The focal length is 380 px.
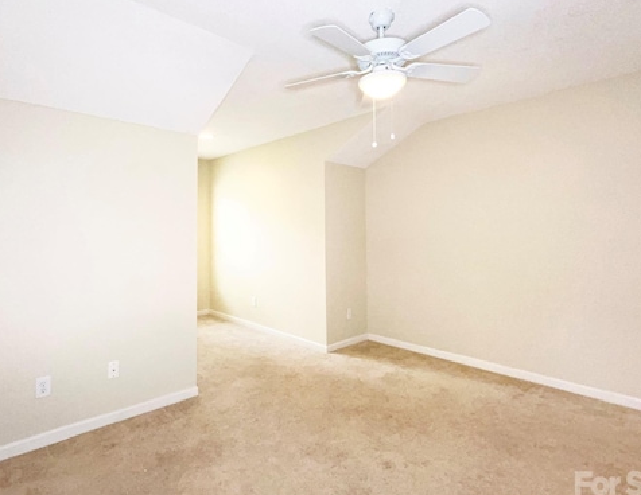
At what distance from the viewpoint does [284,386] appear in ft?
11.0

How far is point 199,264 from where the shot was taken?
18.9 ft

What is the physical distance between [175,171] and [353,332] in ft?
9.29

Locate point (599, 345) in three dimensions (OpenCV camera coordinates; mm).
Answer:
(2184, 751, 3318)

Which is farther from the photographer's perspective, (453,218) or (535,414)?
(453,218)

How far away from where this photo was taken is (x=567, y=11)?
211 centimetres

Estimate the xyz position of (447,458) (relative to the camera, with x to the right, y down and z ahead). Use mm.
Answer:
(729, 1230, 2431)

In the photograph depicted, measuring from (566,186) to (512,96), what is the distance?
0.90m

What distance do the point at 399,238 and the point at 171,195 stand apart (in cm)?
263

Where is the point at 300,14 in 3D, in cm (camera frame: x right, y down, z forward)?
(-11, -126, 194)

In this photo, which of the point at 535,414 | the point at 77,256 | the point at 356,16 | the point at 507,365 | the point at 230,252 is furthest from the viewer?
the point at 230,252

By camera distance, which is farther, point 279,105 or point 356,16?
point 279,105

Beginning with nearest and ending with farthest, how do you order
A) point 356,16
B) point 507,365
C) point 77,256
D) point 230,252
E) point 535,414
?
point 356,16 → point 77,256 → point 535,414 → point 507,365 → point 230,252

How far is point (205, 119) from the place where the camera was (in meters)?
2.89

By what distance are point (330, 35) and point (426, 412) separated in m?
2.66

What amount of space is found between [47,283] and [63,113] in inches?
44.3

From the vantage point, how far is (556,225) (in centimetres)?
345

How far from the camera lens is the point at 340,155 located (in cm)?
418

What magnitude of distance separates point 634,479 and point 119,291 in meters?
3.29

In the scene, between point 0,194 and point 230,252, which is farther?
point 230,252

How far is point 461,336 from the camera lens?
4.07 metres

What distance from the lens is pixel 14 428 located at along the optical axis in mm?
2191

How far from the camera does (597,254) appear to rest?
10.8ft
